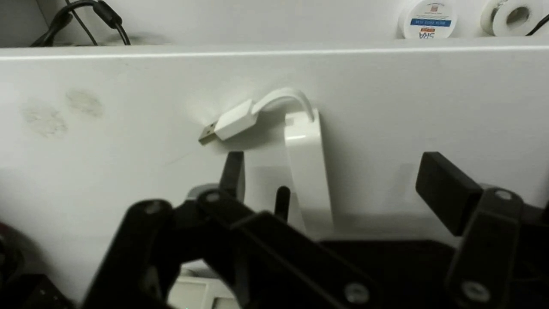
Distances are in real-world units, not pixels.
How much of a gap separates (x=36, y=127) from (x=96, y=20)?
1.156 ft

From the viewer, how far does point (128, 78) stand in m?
0.16

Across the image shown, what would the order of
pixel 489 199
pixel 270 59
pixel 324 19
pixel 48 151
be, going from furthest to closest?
pixel 324 19 → pixel 48 151 → pixel 270 59 → pixel 489 199

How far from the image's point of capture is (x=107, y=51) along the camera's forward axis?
15.7 centimetres

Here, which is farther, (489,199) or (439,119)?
(439,119)

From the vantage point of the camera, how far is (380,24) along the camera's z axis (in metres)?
0.45

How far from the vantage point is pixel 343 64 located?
0.491 ft

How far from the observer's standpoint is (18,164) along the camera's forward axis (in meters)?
0.20

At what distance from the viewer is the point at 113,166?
0.19 meters

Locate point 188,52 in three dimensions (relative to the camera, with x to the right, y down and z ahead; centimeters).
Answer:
(-4.2, -4.9, 15.0)

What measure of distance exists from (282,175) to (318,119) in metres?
0.05

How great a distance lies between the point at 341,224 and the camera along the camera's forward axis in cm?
21.4

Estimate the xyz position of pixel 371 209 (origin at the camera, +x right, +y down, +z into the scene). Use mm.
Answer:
(62, 35, 204)

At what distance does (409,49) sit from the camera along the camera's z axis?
146 millimetres

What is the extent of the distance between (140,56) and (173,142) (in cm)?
5.0

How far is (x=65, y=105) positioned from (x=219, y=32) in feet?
1.12

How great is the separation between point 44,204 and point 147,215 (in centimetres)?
16.5

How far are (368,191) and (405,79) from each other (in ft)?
0.24

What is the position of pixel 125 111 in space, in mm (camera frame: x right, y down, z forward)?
(-81, -24, 170)

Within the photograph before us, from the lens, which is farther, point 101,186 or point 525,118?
point 101,186

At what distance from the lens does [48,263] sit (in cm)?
25.3

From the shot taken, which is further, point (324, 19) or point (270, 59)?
point (324, 19)

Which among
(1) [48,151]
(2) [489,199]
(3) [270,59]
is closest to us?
(2) [489,199]
